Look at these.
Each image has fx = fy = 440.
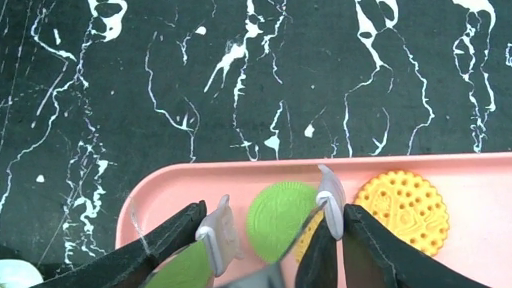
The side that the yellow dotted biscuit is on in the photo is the right.
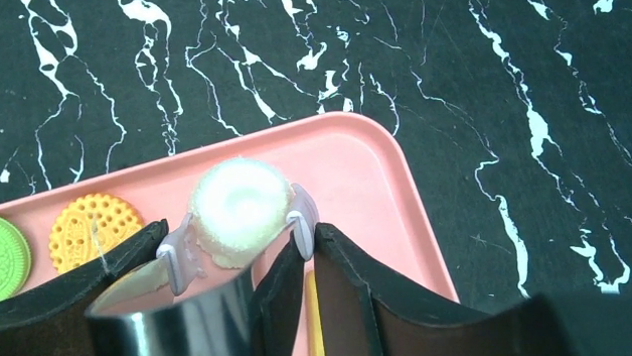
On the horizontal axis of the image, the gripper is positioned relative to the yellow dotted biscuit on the right.
